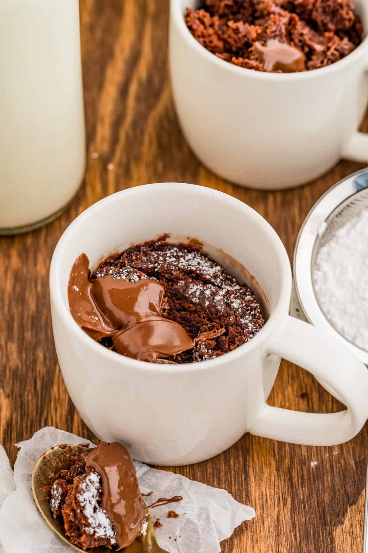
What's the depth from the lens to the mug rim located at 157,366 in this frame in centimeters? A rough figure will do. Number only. 33
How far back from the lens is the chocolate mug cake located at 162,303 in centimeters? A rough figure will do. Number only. 38
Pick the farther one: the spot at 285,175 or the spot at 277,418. spot at 285,175
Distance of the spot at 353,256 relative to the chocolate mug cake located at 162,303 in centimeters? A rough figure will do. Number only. 10
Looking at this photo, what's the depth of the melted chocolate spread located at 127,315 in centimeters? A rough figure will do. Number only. 37
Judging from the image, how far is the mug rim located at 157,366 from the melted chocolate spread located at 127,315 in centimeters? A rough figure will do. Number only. 4
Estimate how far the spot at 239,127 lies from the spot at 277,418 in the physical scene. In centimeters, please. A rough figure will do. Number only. 13
